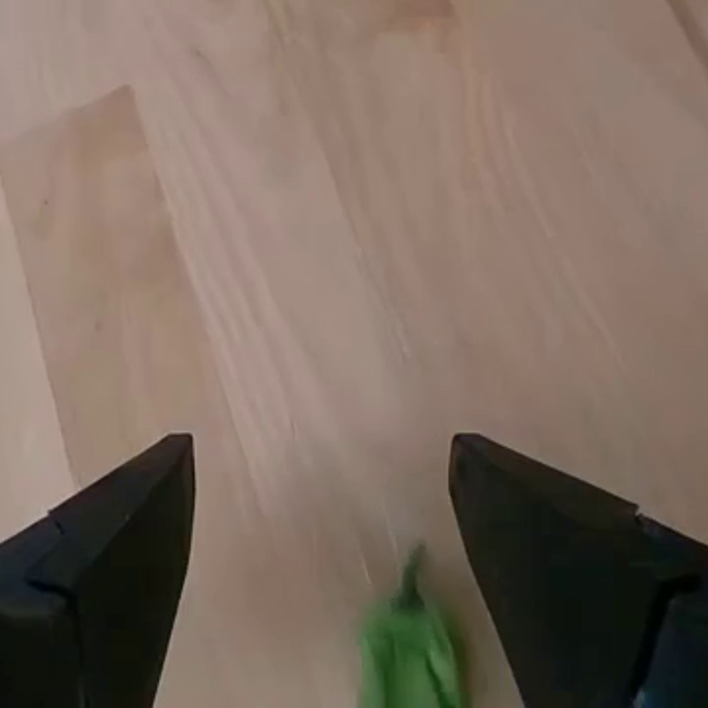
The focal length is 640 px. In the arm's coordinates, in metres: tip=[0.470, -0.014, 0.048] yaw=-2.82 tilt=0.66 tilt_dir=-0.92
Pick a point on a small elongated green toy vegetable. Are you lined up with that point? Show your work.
Small elongated green toy vegetable: pixel (406, 638)
Where the gripper would land, going straight down: (363, 490)
Gap right in the picture: about 0.009 m
Gap up in the picture: about -0.033 m
Picture right, in the arm's axes = (cos(yaw), sin(yaw)) = (cos(-2.82), sin(-2.82)) = (-0.949, -0.316)
Picture up, in the arm's axes = (-sin(yaw), cos(yaw)) = (0.316, -0.949)
Move = gap right * picture right + gap up * picture up = 0.009 * (-0.949, -0.316) + (-0.033) * (0.316, -0.949) = (-0.019, 0.028) m
New position = tip + move = (0.470, -0.014) + (-0.019, 0.028) = (0.451, 0.014) m
Distance to move = sqrt((-0.019)^2 + 0.028^2) = 0.034 m
Lined up (within 0.02 m)? 0.034 >= 0.02, so no
